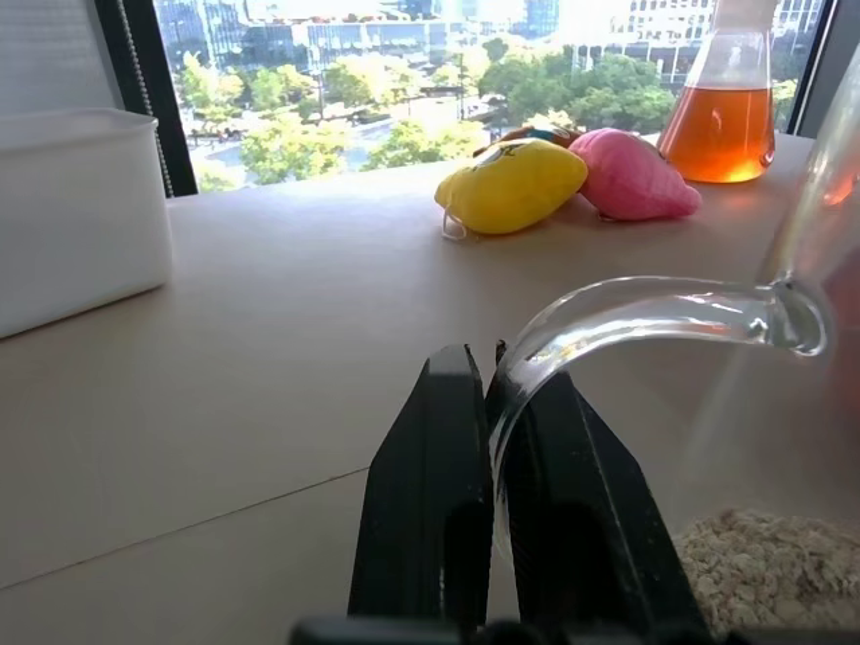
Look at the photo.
<question>What is the distance between the camera and the oatmeal?</question>
<answer>Maybe 11.9 cm.</answer>
<question>I need the length of the pink toy.</question>
<answer>Somewhere around 8.5 cm.</answer>
<question>depth of the pink toy</question>
<answer>34.9 cm from the camera.</answer>
